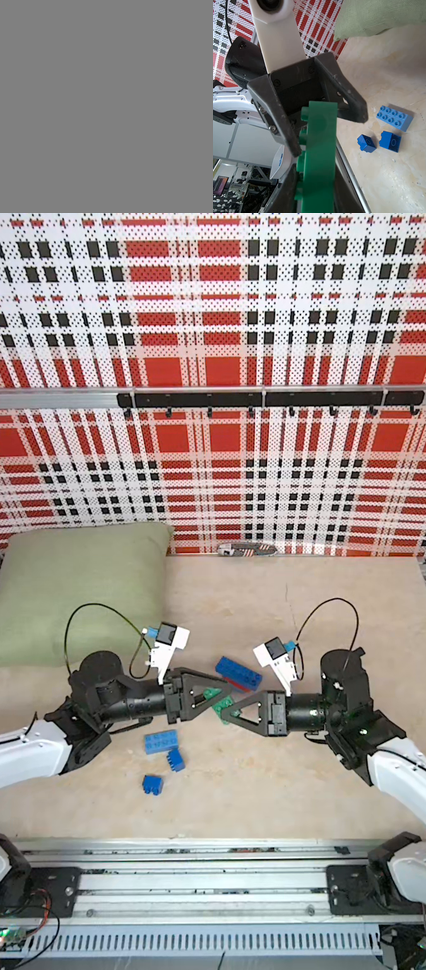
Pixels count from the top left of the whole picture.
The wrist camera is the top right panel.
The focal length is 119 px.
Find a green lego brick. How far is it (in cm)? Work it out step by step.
Location: (318, 147)
Opposite edges: (299, 156), (335, 158)
Apparent size = √((335 - 299)² + (158 - 156)²) = 36 px
Actual size ≈ 2.5 cm
Depth = focal length × actual size / apparent size = 119 × 2.5 / 36 = 8.3 cm
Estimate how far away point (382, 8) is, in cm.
26.6
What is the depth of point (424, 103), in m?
0.235
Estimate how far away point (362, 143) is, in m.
0.293
